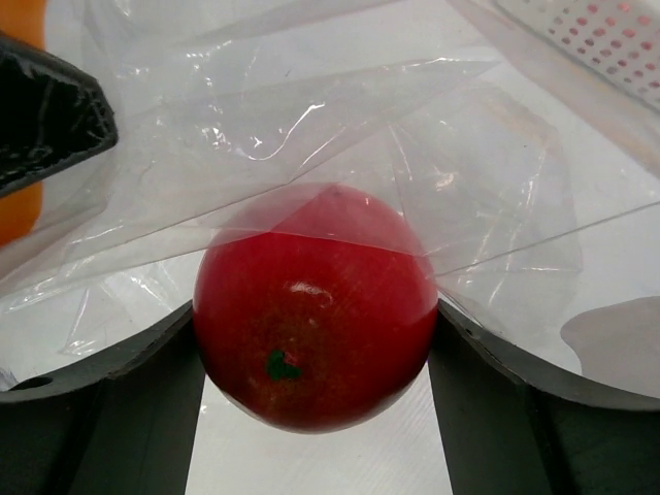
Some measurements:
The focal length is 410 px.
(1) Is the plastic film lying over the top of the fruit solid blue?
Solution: No, it's clear.
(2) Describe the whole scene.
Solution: A round, shiny red object that looks like a fruit sits between two dark gripper fingers, with clear plastic film partly covering it. The surface behind is pale, and a white piece with rows of holes shows at the top right. Something orange and a black object are partly visible at the left edge.
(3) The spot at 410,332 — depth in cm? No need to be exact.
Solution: around 11 centimeters
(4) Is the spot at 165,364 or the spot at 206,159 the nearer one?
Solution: the spot at 165,364
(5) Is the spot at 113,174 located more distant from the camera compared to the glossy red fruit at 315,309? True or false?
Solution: true
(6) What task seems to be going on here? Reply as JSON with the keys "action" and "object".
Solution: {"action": "gripping or picking up", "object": "round red fruit"}
